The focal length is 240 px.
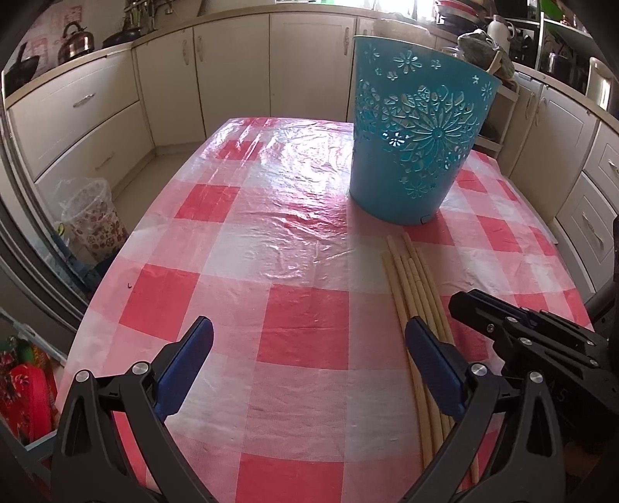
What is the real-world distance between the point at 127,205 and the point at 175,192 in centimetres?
99.3

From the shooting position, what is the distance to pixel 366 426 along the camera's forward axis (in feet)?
0.34

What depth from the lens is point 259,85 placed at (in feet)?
2.97

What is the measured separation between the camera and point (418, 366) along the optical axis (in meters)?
0.09

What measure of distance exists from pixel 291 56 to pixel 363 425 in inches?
46.46

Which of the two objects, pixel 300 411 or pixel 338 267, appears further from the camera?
pixel 338 267

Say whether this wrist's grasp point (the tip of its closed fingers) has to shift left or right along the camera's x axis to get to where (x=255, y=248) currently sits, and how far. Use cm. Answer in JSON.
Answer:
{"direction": "left", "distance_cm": 4.1}

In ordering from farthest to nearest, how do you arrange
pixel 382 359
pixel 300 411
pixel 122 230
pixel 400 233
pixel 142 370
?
pixel 122 230 → pixel 400 233 → pixel 382 359 → pixel 300 411 → pixel 142 370

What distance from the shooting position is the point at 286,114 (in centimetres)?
102.4

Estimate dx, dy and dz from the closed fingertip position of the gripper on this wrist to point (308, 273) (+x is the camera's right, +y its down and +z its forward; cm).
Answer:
(0.1, -1.8, 4.2)

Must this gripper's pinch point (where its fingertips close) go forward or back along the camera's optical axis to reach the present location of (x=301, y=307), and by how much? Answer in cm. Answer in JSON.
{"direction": "forward", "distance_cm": 2.4}

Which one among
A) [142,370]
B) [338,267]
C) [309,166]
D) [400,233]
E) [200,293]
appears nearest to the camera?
[142,370]

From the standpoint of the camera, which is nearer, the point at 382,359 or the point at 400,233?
the point at 382,359

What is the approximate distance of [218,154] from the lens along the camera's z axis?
0.920ft

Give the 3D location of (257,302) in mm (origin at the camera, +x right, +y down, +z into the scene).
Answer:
(-34, 34, 155)

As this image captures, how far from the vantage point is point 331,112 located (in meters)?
1.00

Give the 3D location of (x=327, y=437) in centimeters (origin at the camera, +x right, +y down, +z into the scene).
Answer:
(1.0, 10.0, 9.9)

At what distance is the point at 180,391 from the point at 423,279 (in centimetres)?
17.6

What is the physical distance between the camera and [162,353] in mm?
74

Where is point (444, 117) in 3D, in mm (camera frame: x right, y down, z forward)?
(92, -90, 122)

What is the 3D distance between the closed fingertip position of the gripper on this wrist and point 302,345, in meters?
0.02

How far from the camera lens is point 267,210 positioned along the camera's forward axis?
21.6 cm

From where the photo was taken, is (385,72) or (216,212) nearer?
(385,72)

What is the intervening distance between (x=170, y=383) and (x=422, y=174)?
202mm

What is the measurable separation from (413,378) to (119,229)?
36.96 inches

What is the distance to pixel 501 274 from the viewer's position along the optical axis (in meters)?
0.17

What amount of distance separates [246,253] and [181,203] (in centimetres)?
10.1
